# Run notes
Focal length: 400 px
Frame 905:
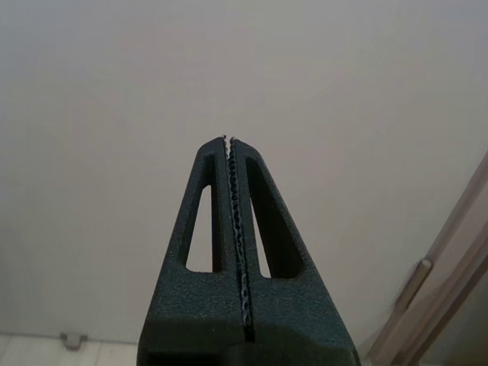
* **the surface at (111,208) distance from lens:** 585 millimeters
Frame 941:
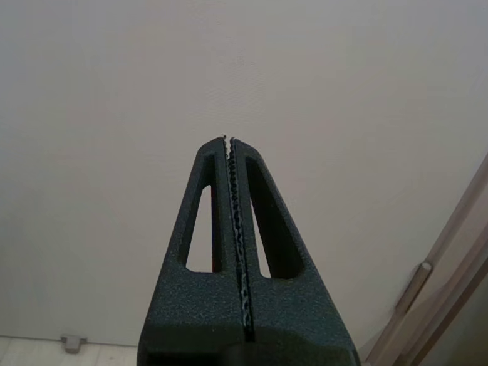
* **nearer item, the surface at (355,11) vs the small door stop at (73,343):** the surface at (355,11)
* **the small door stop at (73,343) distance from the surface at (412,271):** 645 millimeters
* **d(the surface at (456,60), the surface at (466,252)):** 320 millimeters
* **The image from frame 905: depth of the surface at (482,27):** 447 millimeters
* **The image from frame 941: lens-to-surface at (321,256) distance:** 665 millimeters
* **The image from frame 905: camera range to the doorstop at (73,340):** 790 millimeters
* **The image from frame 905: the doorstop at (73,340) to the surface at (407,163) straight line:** 699 millimeters
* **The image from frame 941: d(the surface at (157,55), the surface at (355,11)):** 215 millimeters
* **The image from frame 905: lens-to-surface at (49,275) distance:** 678 millimeters
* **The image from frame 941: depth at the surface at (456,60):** 469 millimeters
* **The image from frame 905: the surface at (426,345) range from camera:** 867 millimeters
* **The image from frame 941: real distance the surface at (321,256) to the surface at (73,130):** 423 millimeters
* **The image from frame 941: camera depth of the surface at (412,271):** 694 millimeters
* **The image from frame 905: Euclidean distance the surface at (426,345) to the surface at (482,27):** 653 millimeters
